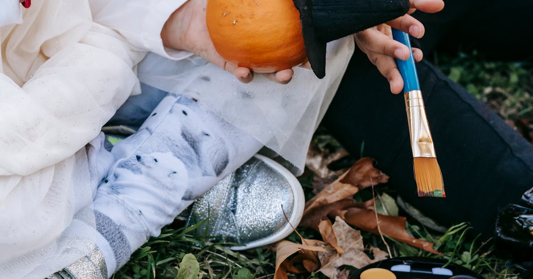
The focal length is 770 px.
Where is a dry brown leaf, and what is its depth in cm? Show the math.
Position in the image: (385, 225)
Endpoints: (331, 212), (439, 253)
Span in pixels = √((439 − 331)² + (253 − 212)²) = 116 px
True span ≈ 10.8 cm
Depth = focal length × true span / span in pixels = 770 × 10.8 / 116 = 71.7 cm
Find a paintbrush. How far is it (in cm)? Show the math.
Position in the image: (419, 127)
Endpoints: (399, 30), (432, 195)
Span in pixels = √((432 − 399)² + (195 − 30)²) = 168 px
True span ≈ 13.2 cm
Depth = focal length × true span / span in pixels = 770 × 13.2 / 168 = 60.5 cm
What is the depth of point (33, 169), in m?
0.58
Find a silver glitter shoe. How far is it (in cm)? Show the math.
Position in the image: (251, 205)
Endpoints: (187, 225), (301, 187)
Span in pixels = √((301 − 187)² + (225 − 187)²) = 120 px
True span ≈ 10.9 cm
Depth = focal length × true span / span in pixels = 770 × 10.9 / 120 = 69.9 cm
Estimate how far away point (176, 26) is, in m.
0.68
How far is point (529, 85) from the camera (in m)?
0.93
